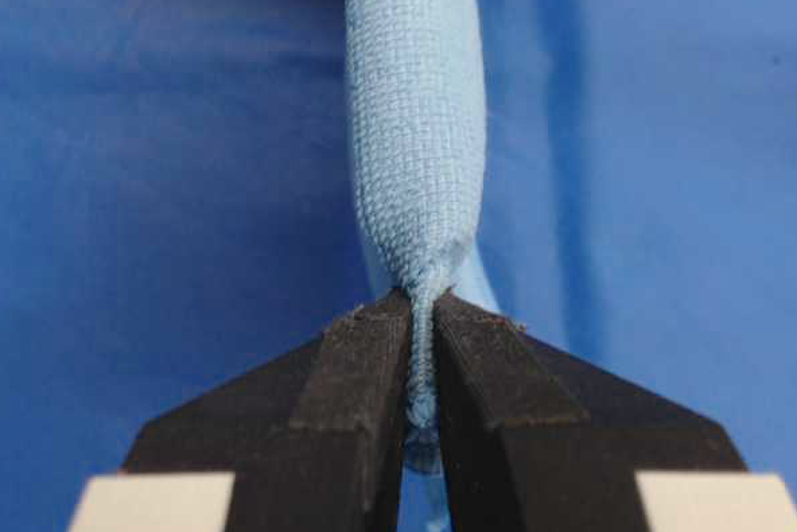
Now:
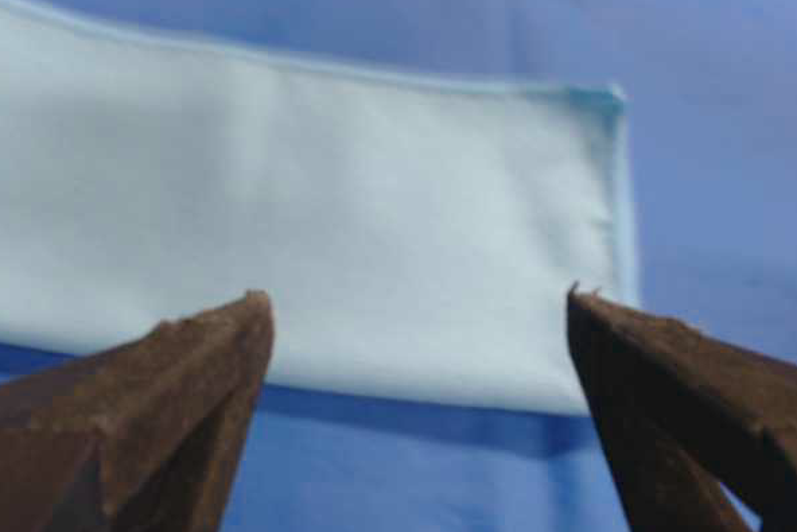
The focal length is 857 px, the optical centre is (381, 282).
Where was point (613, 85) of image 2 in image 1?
out of view
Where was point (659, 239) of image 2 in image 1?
[680, 19]
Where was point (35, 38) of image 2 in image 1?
out of view
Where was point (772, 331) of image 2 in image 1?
[794, 106]
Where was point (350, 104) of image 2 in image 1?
out of view
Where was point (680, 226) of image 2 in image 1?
[703, 4]
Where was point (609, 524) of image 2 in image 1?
[627, 303]
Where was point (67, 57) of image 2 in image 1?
out of view
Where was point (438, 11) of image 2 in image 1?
out of view
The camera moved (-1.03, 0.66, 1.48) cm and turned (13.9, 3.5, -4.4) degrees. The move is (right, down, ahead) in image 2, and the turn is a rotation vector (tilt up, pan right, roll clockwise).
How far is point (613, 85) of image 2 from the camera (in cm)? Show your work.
Same point in image 1: out of view, so can't triangulate
Depth by eye ≈ 38.2 cm
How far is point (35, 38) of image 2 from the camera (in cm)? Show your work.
Same point in image 1: out of view, so can't triangulate
Depth by eye ≈ 35.8 cm
